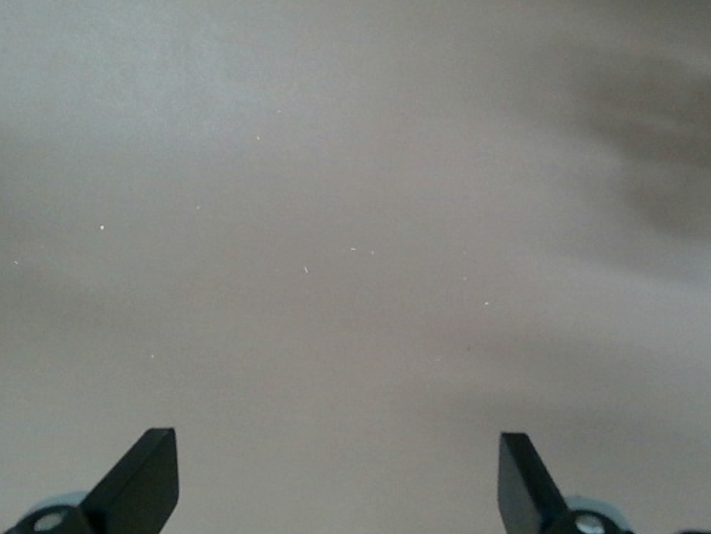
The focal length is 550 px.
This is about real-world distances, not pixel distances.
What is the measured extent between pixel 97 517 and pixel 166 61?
1.716 feet

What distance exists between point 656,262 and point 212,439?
0.511 meters

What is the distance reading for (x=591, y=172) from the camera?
543 mm

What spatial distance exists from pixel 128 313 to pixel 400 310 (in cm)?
29.0

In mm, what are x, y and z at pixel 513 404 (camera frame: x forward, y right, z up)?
(588, 170, -147)

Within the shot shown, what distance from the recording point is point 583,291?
1.848ft

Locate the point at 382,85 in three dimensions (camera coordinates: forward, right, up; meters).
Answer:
(0.542, 0.027, 0.181)

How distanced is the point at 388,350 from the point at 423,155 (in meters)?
0.207

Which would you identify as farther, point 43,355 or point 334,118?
point 43,355

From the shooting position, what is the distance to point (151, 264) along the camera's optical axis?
0.587 m

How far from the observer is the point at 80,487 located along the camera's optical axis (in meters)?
0.634

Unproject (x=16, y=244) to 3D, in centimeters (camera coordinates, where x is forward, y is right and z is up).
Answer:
(59.2, -35.8, 2.4)

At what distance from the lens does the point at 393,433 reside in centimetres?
60.1

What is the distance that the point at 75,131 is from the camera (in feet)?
1.865

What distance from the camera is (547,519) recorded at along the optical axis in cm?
11.3

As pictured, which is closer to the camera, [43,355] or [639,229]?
[639,229]

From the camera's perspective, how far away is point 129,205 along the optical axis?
1.895 feet

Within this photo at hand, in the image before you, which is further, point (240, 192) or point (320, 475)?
point (320, 475)

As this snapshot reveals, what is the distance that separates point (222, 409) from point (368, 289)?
208 millimetres

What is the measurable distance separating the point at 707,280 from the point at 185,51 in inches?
23.01

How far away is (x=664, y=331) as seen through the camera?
56.5 cm
